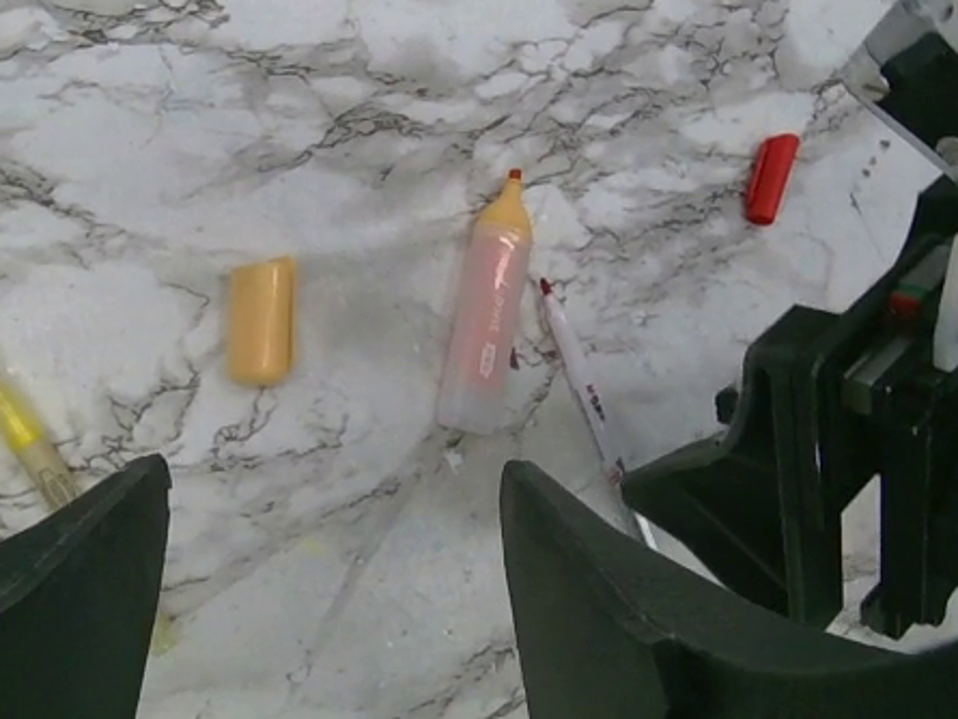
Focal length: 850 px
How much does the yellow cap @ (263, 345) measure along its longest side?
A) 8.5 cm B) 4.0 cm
B) 4.0 cm

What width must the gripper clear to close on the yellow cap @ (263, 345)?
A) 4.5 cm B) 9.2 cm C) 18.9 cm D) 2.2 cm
D) 2.2 cm

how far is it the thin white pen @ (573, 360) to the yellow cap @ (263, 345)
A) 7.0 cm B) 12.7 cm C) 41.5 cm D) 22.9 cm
B) 12.7 cm

